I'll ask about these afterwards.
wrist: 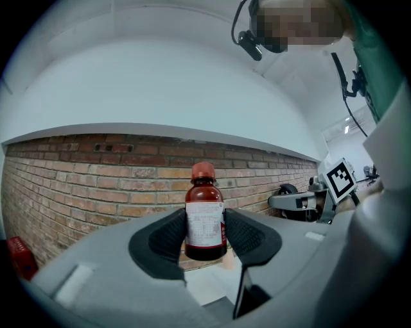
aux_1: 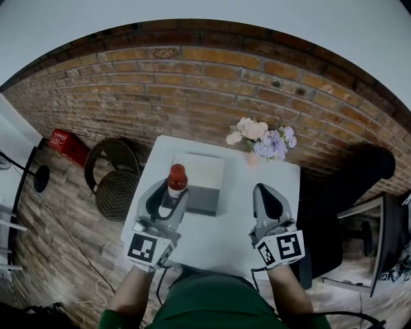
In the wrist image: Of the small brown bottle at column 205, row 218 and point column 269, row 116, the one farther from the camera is point column 269, row 116.
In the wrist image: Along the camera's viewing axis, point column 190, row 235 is 0.084m out.
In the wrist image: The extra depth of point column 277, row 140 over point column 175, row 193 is 0.169m.
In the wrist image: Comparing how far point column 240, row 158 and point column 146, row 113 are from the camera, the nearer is point column 146, row 113.
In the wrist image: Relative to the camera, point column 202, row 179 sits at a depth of 0.106m.
